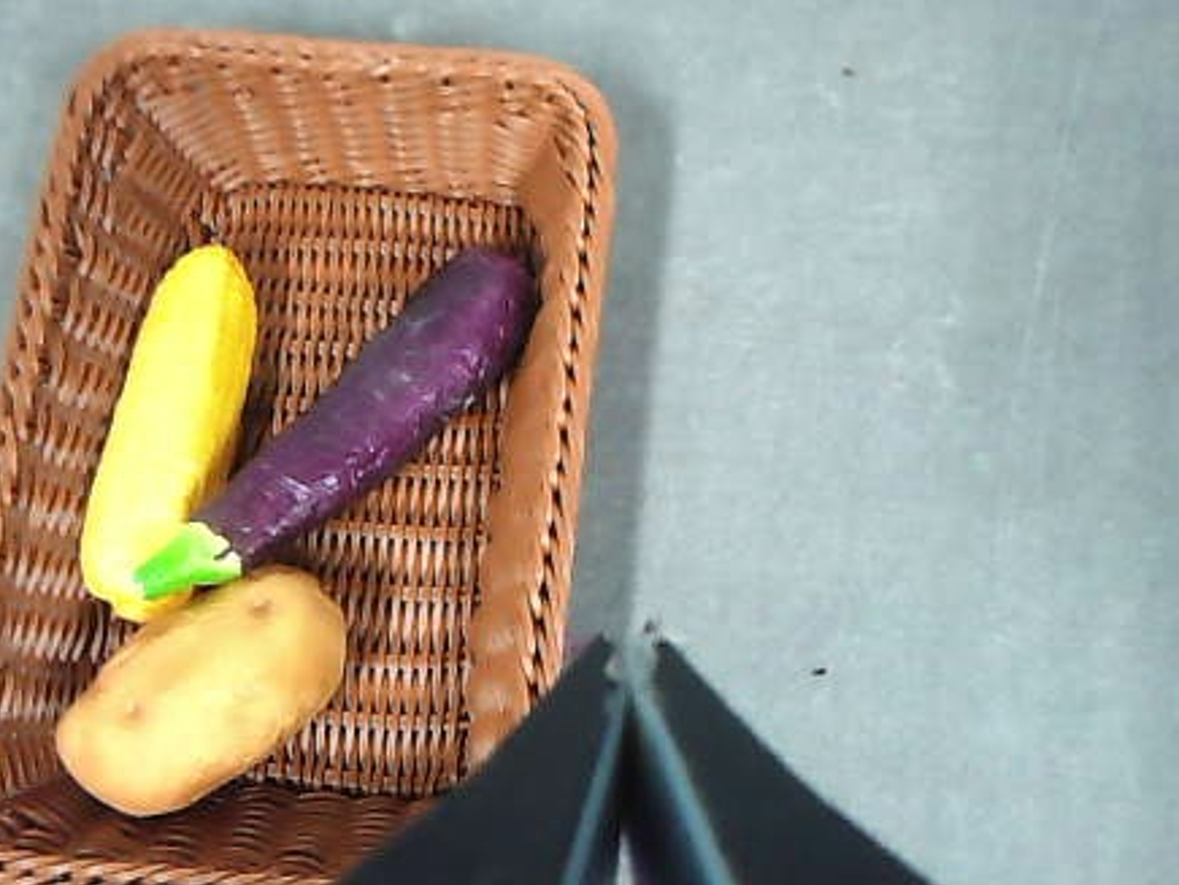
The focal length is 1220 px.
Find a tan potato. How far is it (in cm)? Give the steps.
Location: (204, 694)
Edges: (146, 622), (264, 760)
Apparent size = sqrt((264 - 146)^2 + (760 - 622)^2) = 182 px
Actual size: about 5.6 cm
Distance = focal length * actual size / apparent size = 1220 * 5.6 / 182 = 37.5 cm
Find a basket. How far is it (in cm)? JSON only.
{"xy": [542, 271], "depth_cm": 44.5}
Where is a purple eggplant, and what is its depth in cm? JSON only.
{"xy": [366, 418], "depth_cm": 40.2}
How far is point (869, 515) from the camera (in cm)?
45.9
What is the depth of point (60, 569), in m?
0.41
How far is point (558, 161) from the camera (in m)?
0.44
